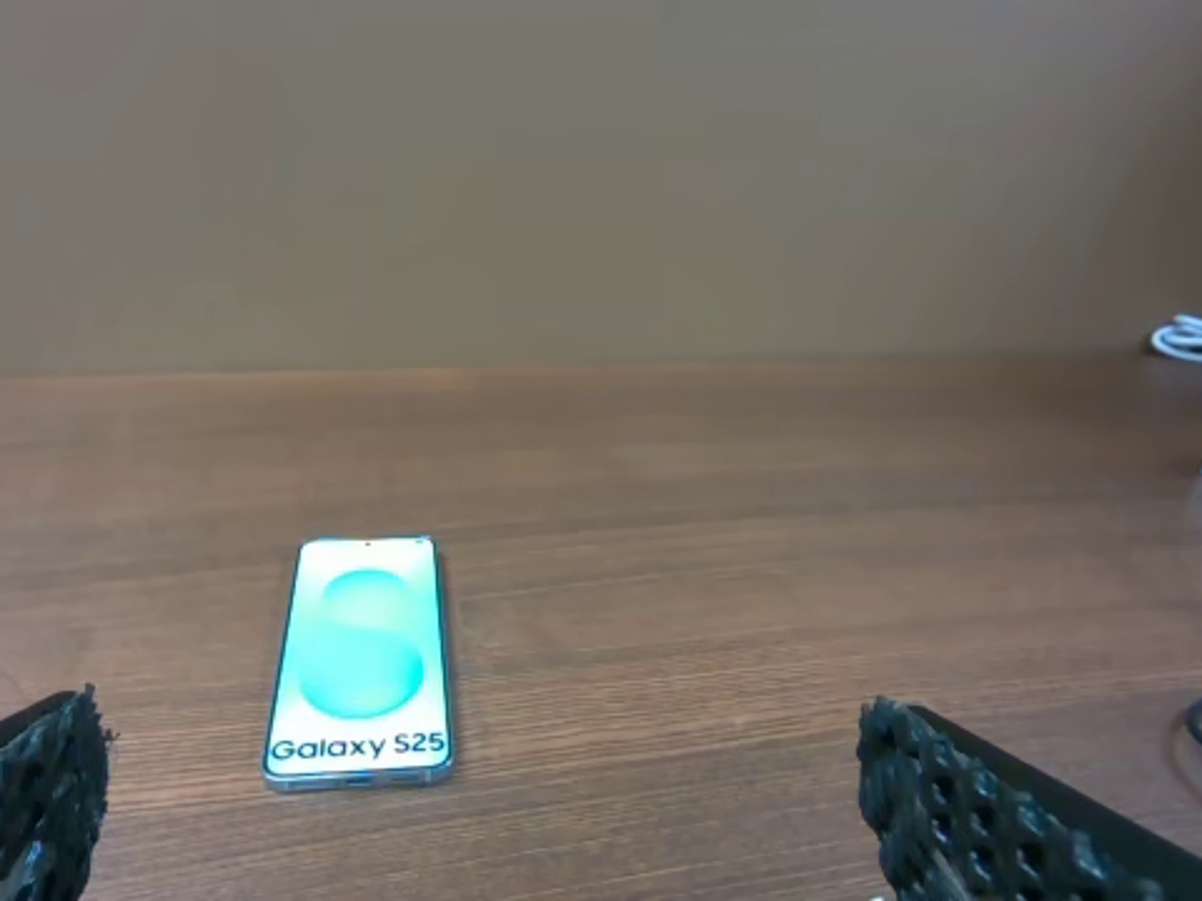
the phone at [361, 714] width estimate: 69 mm
